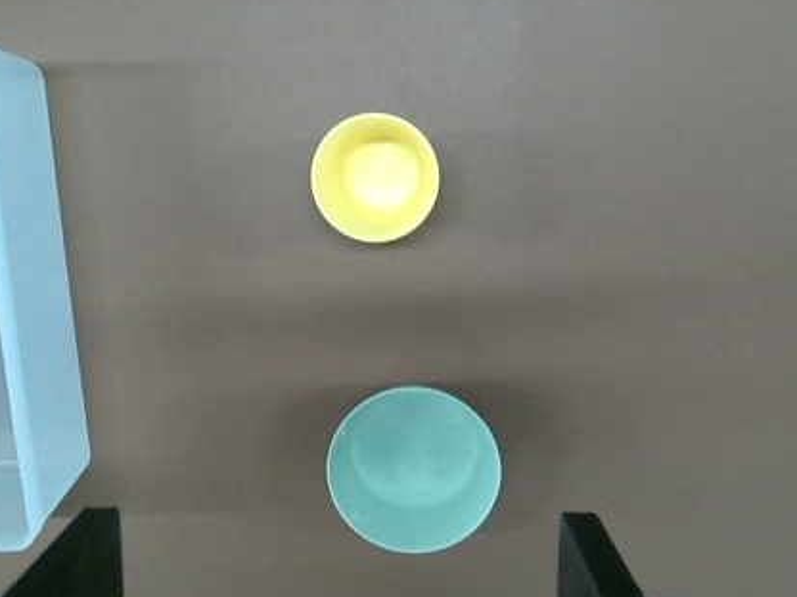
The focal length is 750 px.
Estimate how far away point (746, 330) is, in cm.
53.0
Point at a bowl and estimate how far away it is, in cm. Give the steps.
Location: (412, 469)
Edges: (326, 470), (502, 470)
Apparent size = 502 - 326 = 176 px
Actual size ≈ 12.3 cm
Distance = focal length * actual size / apparent size = 750 * 12.3 / 176 = 52.4 cm
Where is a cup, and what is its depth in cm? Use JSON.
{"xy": [376, 178], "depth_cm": 51.4}
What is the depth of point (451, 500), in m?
0.534
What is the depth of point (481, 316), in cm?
53.9
